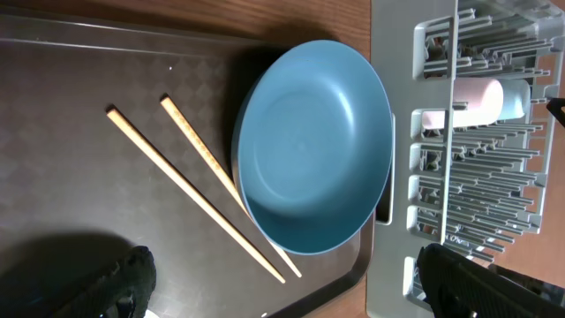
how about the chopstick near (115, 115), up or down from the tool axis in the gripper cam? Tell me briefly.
In the picture, up.
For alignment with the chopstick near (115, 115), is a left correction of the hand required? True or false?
true
